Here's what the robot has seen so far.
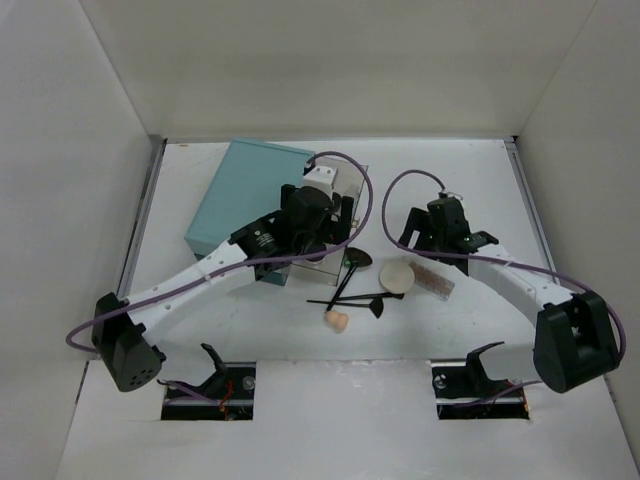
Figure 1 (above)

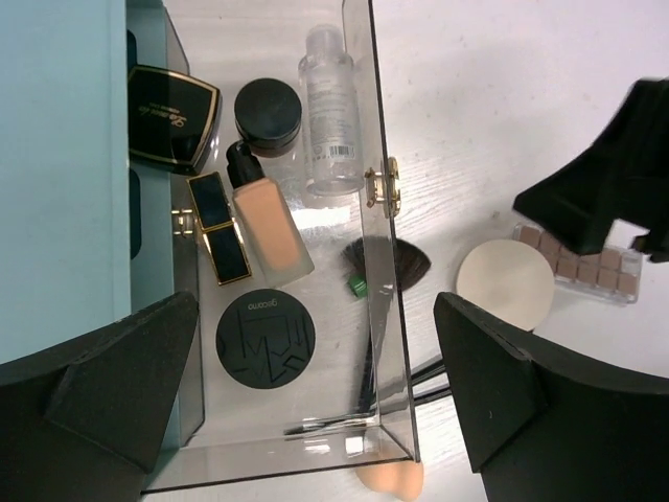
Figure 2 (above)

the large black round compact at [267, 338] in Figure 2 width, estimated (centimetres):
6.2
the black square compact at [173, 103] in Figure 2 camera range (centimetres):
27.6
